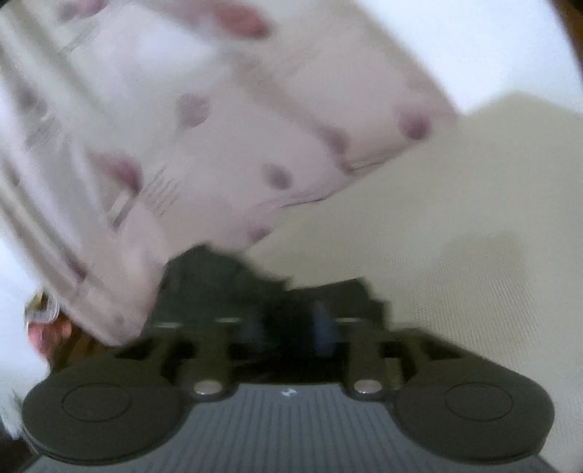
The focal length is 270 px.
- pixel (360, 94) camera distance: 0.421 m.
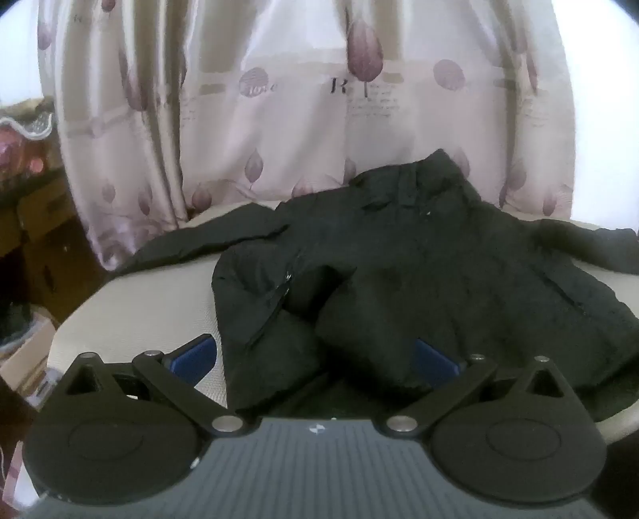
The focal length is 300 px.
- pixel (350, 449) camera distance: 0.053 m.
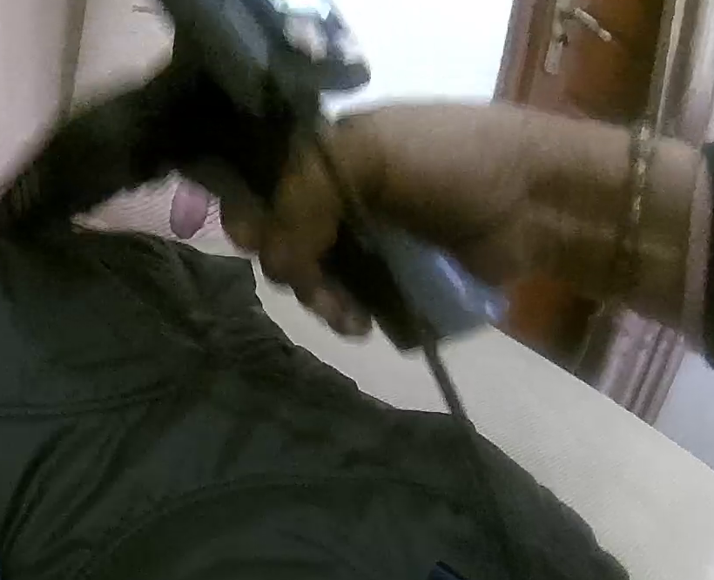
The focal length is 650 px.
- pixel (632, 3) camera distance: 1.163 m.
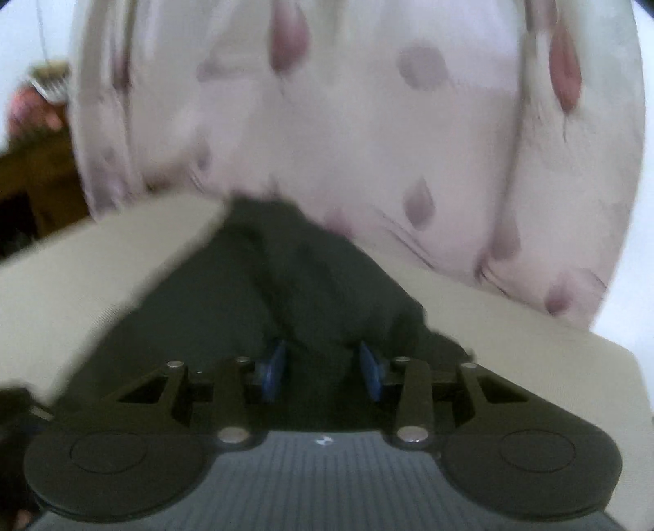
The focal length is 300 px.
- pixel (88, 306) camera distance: 0.329 m.
